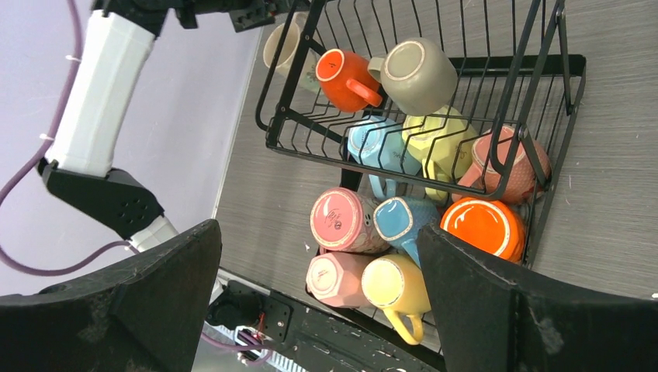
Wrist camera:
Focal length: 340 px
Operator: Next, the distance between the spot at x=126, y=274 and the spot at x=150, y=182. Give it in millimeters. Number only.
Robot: 811
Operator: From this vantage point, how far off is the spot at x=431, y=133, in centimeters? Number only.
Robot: 39.6
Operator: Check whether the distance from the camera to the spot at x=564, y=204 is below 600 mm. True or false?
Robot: True.
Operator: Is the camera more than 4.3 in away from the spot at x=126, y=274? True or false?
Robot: False.
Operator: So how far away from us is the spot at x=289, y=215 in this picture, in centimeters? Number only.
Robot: 69.9
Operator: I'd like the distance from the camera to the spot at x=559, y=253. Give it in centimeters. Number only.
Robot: 40.9
